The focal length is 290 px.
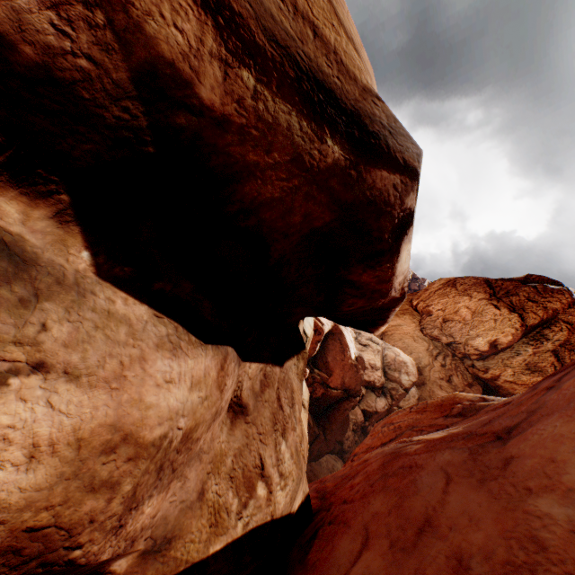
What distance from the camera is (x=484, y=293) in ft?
118

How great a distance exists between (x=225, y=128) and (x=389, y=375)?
3596 cm

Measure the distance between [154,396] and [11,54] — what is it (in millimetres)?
2011

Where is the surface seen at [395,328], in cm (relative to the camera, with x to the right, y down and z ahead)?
(1592, 601, 4228)

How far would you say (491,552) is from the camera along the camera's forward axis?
8.46 feet

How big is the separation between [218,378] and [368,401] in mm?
33720

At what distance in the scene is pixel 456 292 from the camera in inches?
1490

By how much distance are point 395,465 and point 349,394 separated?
18851 mm

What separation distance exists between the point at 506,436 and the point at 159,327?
5.82 meters

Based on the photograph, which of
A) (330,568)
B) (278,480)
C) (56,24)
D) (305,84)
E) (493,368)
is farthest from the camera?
(493,368)

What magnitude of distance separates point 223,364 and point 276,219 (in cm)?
165

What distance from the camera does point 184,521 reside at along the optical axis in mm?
2795

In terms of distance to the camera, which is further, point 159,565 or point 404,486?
point 404,486

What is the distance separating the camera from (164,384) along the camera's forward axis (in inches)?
86.7

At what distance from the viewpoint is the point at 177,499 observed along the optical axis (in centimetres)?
274

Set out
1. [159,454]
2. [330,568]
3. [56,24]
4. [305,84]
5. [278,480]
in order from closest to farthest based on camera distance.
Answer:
[56,24] → [159,454] → [305,84] → [330,568] → [278,480]

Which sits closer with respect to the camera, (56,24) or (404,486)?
(56,24)

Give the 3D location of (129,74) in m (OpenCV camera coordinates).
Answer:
(-0.88, -1.19, 1.60)

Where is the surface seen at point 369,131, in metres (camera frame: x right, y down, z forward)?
(0.84, -1.60, 2.95)

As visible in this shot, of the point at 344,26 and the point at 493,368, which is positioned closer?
the point at 344,26

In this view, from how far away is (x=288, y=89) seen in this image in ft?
7.16

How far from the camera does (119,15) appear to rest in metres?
1.43

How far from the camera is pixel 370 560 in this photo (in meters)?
3.12
